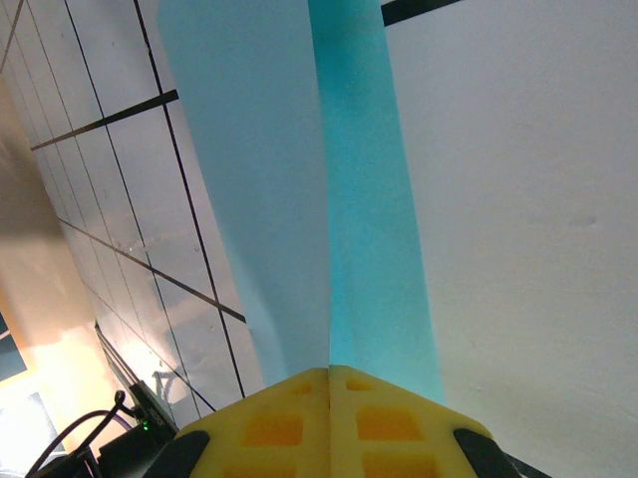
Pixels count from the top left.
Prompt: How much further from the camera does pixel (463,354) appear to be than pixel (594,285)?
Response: about 26 mm

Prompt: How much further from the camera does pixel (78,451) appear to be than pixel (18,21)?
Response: about 86 mm

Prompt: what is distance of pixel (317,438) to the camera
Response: about 61 mm

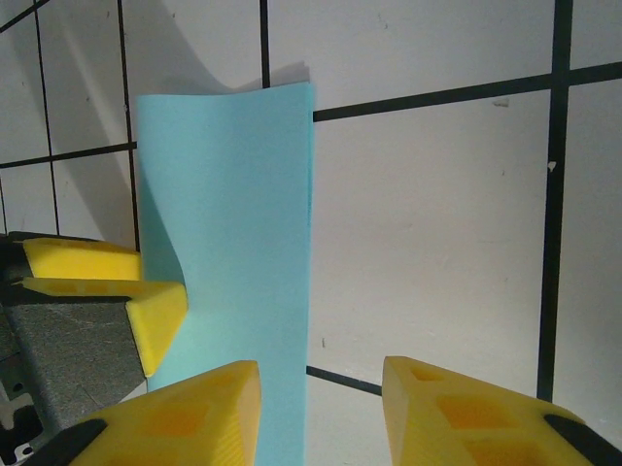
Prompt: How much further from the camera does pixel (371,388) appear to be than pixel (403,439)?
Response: about 68 mm

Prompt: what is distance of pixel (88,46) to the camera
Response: about 223 mm

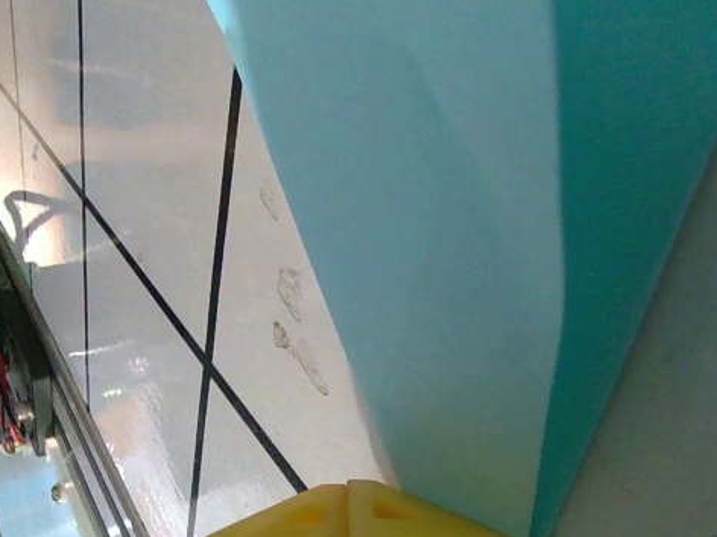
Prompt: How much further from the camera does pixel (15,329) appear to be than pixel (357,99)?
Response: about 240 mm

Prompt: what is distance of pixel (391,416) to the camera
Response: about 88 mm

